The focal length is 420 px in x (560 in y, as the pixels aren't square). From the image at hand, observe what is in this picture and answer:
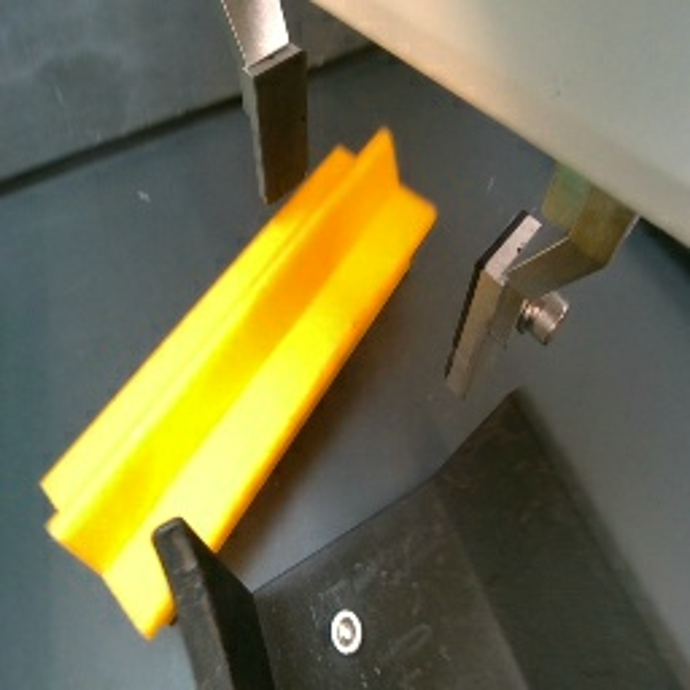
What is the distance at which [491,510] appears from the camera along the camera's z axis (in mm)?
138

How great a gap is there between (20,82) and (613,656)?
317mm

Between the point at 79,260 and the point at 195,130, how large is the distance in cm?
8.9

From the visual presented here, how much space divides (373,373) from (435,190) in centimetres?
9.3

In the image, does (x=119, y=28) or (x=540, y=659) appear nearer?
(x=540, y=659)

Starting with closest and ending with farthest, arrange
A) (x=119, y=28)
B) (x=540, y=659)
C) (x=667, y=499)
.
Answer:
(x=540, y=659) → (x=667, y=499) → (x=119, y=28)

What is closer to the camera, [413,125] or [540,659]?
[540,659]

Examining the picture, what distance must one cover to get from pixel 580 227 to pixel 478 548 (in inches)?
3.37

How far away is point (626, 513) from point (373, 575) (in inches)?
3.77

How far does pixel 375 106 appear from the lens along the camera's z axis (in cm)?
25.8

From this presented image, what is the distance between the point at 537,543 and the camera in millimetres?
127

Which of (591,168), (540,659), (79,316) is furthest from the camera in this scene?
(79,316)

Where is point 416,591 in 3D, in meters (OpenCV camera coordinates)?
(0.026, 0.060, 0.139)

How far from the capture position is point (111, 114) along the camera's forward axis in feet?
0.783

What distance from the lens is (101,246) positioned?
0.713 ft

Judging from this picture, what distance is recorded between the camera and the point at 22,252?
0.714 ft

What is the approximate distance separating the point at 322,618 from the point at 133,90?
0.765 feet

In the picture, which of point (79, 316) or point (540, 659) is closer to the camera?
point (540, 659)

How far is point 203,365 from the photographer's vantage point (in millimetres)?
128

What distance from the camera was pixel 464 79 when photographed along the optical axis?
67 mm

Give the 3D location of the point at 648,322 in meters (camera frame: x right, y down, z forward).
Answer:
(0.140, -0.009, 0.188)

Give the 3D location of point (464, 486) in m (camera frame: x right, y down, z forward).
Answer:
(0.044, 0.036, 0.145)

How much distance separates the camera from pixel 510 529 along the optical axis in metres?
0.133
